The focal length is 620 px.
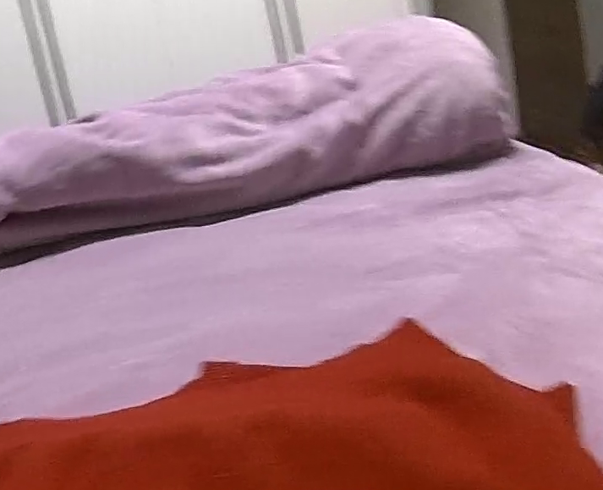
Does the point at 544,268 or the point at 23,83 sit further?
the point at 23,83

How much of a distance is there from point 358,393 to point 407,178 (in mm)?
535

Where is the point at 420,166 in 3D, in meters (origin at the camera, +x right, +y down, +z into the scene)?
(0.163, -0.110, 0.853)

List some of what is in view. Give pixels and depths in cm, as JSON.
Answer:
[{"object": "rolled purple duvet", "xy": [176, 141], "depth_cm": 78.6}, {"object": "rust-red knit sweater", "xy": [303, 471], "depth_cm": 26.5}, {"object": "bed sheet", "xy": [345, 268], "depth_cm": 53.7}]

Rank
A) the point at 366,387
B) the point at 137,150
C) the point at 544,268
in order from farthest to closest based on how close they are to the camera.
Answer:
the point at 137,150, the point at 544,268, the point at 366,387

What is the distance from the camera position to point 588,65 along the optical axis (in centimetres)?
285.7

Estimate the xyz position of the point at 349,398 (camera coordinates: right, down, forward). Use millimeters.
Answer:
(25, 77, 318)

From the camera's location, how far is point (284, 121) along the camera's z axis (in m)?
0.854

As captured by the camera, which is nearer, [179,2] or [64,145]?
[64,145]

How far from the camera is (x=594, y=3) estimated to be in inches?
104.38

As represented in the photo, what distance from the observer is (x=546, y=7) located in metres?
3.113

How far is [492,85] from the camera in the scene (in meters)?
0.840

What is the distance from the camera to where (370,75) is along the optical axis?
866 millimetres

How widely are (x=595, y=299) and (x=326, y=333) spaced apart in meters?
0.192

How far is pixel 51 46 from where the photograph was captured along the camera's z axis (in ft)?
6.504

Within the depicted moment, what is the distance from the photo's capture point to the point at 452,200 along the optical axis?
685 mm

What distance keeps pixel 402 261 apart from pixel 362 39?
20.64 inches

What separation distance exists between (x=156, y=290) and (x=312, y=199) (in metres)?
0.283
